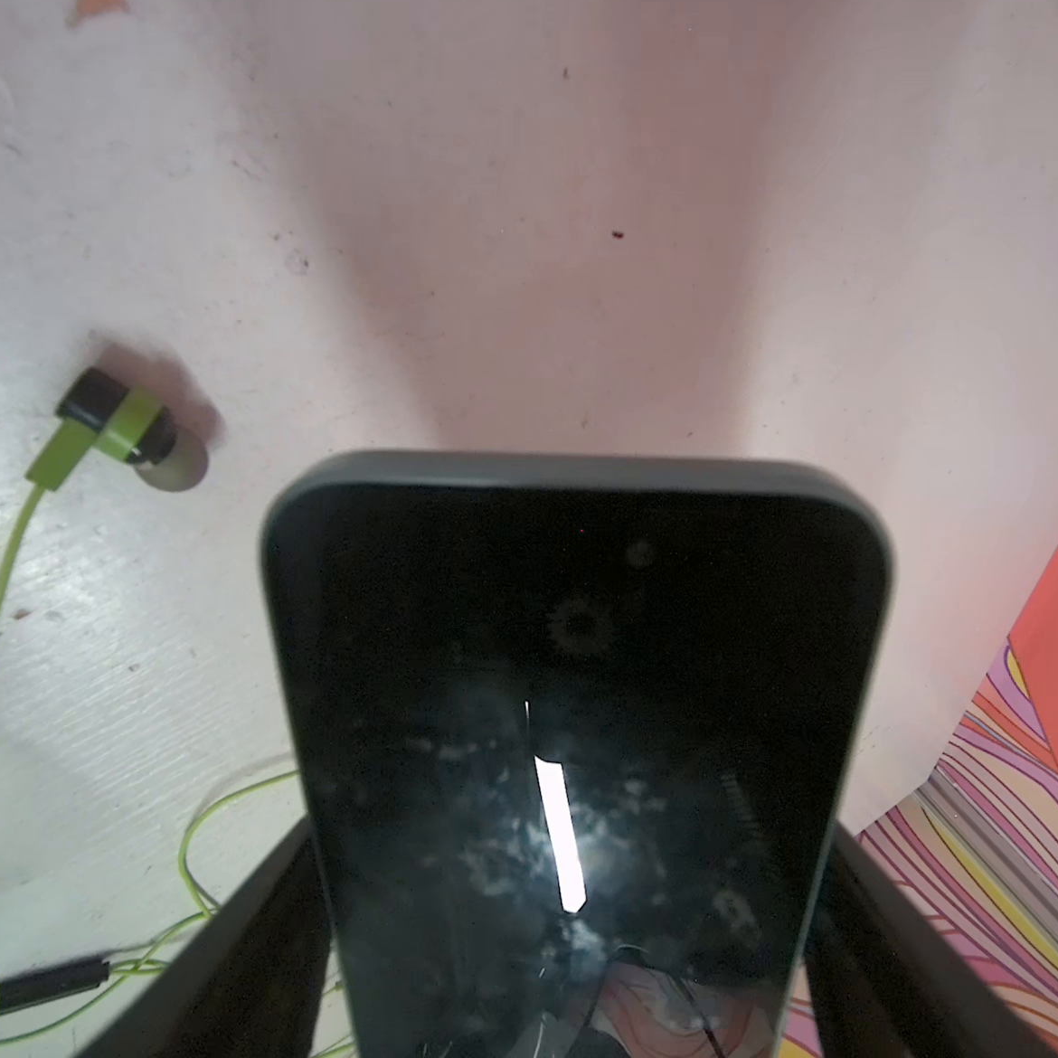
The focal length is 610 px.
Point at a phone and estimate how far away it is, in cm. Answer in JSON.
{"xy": [569, 686], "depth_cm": 7.5}
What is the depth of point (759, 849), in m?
0.081
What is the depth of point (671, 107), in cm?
12.8
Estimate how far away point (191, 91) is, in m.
0.092
